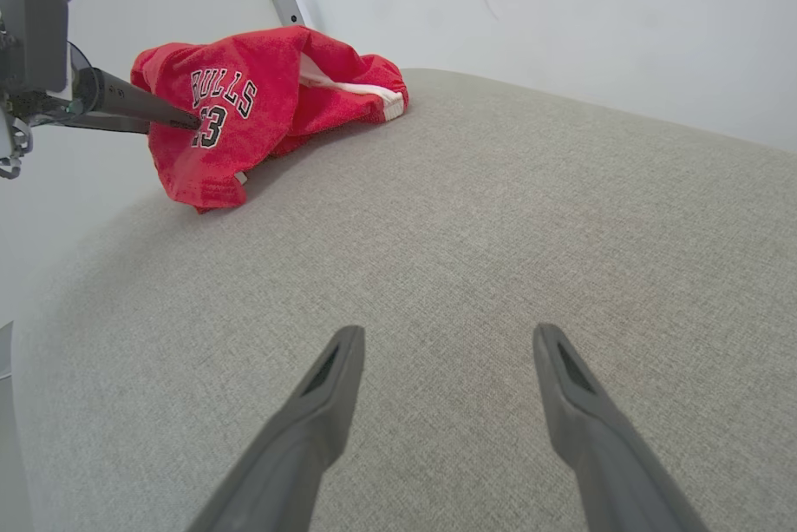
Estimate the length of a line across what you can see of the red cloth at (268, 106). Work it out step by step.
Actual size ≈ 19.9 cm
Edge pixels: (148, 139), (398, 71)
Size in pixels = √((398 − 148)² + (139 − 71)²) = 259 px
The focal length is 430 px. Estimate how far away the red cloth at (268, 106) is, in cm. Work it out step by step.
Distance = focal length × actual size ÷ size in pixels = 430 × 19.9 ÷ 259 = 33.0 cm
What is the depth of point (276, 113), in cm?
31.2
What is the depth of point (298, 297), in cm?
22.9
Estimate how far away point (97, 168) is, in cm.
74.6
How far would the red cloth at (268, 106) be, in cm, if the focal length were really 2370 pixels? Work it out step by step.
Distance = focal length × actual size ÷ size in pixels = 2370 × 19.9 ÷ 259 = 182.1 cm
